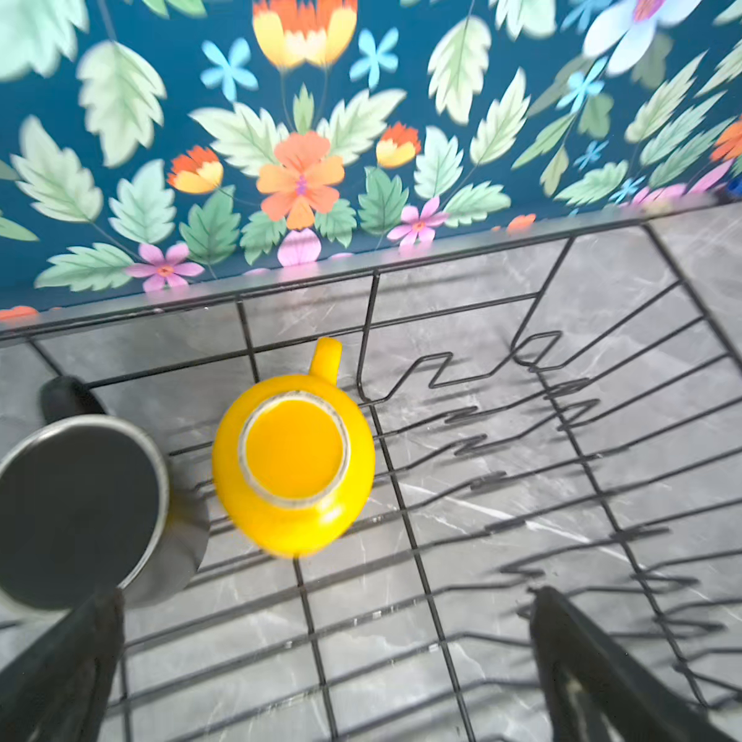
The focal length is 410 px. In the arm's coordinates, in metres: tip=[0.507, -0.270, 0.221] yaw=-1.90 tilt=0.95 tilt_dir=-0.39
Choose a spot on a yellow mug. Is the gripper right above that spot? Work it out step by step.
Yellow mug: at (292, 449)
Where the gripper would land: (298, 611)
Error right in the image ≈ -0.008 m
Error up in the image ≈ 0.063 m
Image right, in the arm's axes = (cos(yaw), sin(yaw)) = (cos(-1.90), sin(-1.90)) = (-0.323, -0.946)
Image up, in the arm's axes = (-sin(yaw), cos(yaw)) = (0.946, -0.323)
Move = error right * image right + error up * image up = -0.008 * (-0.323, -0.946) + 0.063 * (0.946, -0.323) = (0.062, -0.013) m
Goal = tip + move = (0.507, -0.270) + (0.062, -0.013) = (0.569, -0.283) m
Distance to move = sqrt(0.062^2 + (-0.013)^2) = 0.063 m
Lined up (within 0.02 m)? 0.063 >= 0.02, so no
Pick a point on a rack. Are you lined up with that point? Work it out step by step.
Rack: at (593, 459)
Where the gripper would land: (298, 611)
Error right in the image ≈ 0.238 m
Error up in the image ≈ 0.099 m
Image right, in the arm's axes = (cos(yaw), sin(yaw)) = (cos(-1.90), sin(-1.90)) = (-0.323, -0.946)
Image up, in the arm's axes = (-sin(yaw), cos(yaw)) = (0.946, -0.323)
Move = error right * image right + error up * image up = 0.238 * (-0.323, -0.946) + 0.099 * (0.946, -0.323) = (0.017, -0.257) m
Goal = tip + move = (0.507, -0.270) + (0.017, -0.257) = (0.524, -0.527) m
Distance to move = sqrt(0.017^2 + (-0.257)^2) = 0.258 m
Lined up (within 0.02 m)? 0.258 >= 0.02, so no
